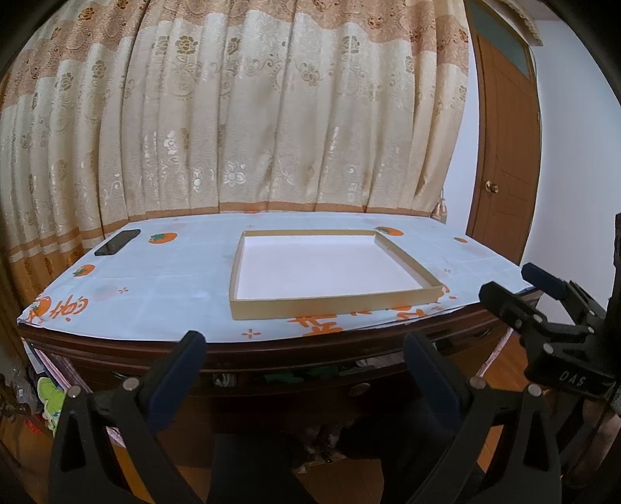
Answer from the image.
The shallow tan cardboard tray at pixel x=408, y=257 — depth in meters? 0.420 m
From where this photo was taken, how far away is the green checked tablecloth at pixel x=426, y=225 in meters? no green checked tablecloth visible
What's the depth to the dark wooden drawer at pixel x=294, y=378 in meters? 0.268 m
